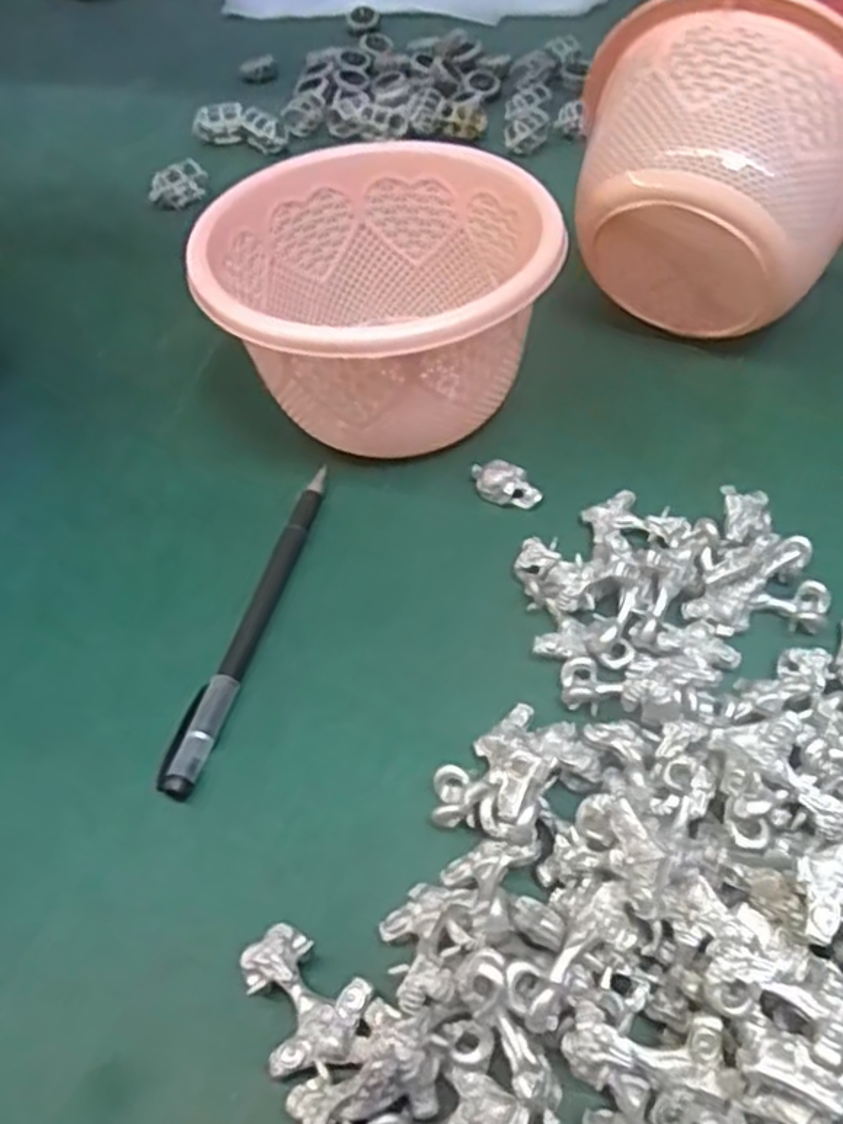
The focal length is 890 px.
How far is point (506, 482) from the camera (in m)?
0.371
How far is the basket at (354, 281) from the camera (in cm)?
39.6
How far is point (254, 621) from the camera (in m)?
0.334
